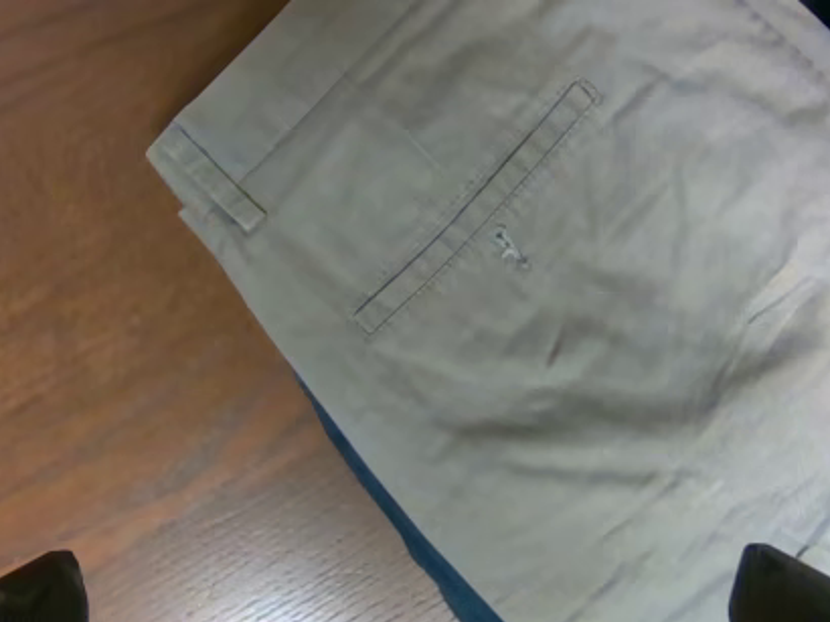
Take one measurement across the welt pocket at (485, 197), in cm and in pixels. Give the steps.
Physical span: about 13.7 cm
Edge pixels: (361, 328), (591, 88)
Apparent span = sqrt((591 - 361)^2 + (328 - 88)^2) = 332 px
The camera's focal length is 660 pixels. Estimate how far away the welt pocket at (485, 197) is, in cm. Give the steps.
Depth = focal length * physical span / apparent span = 660 * 13.7 / 332 = 27.2 cm
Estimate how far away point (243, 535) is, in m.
0.298
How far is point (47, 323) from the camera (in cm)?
28.2
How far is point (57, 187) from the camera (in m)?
0.279
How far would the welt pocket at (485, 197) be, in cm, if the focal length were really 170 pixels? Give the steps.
Depth = focal length * physical span / apparent span = 170 * 13.7 / 332 = 7.0 cm
